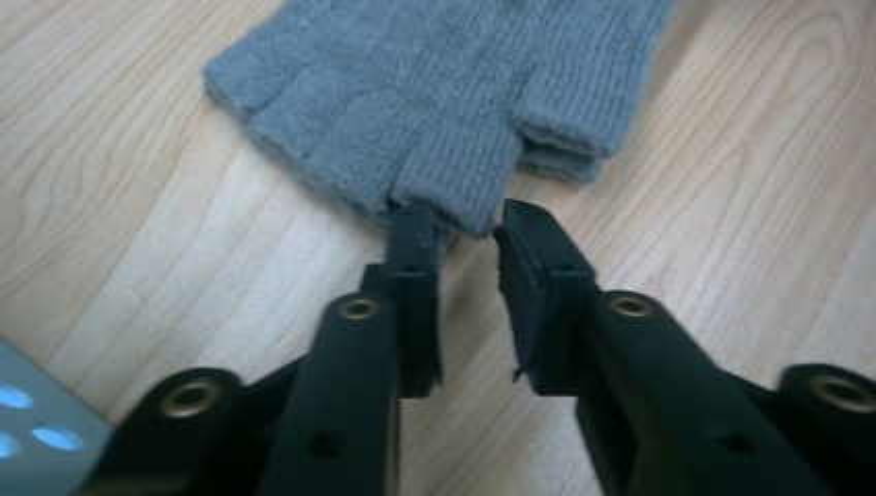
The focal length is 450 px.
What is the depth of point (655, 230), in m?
0.13
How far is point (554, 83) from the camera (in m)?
0.12
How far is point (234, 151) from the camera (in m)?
0.14
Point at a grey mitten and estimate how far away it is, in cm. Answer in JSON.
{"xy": [399, 96], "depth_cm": 13.1}
